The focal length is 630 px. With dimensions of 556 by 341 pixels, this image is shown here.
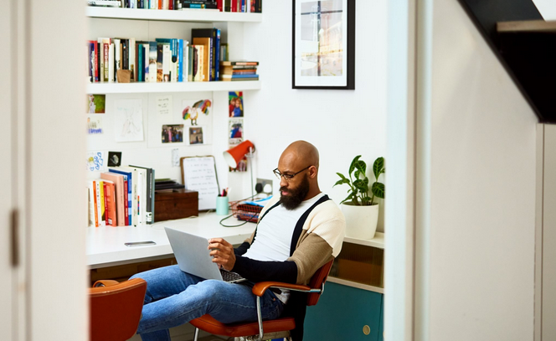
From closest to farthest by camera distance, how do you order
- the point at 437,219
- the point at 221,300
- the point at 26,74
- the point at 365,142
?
the point at 26,74 → the point at 437,219 → the point at 221,300 → the point at 365,142

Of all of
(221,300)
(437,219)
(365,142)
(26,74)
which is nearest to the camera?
(26,74)

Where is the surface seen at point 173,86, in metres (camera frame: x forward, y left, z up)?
(3.77, 0.62, 0.50)

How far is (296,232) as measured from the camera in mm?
3073

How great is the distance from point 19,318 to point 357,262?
7.96 ft

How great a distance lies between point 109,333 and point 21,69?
155cm

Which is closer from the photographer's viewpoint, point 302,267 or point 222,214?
point 302,267

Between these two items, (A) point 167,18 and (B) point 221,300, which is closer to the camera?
(B) point 221,300

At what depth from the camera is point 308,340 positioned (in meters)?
3.41

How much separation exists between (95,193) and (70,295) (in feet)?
8.79

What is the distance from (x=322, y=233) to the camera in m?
2.96

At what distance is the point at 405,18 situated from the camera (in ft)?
5.32

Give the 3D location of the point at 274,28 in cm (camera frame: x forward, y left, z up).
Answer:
(399, 2, 89)

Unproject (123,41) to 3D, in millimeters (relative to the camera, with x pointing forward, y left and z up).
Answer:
(3693, 904, 754)

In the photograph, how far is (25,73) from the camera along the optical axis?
3.28ft

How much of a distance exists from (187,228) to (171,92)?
3.17 ft

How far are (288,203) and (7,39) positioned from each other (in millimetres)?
2324

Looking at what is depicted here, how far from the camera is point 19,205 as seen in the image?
1002 millimetres

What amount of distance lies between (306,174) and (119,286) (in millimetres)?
1227

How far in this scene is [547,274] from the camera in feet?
6.31

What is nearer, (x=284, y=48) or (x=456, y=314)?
(x=456, y=314)

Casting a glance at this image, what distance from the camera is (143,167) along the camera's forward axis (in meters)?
3.91

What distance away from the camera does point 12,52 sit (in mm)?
984
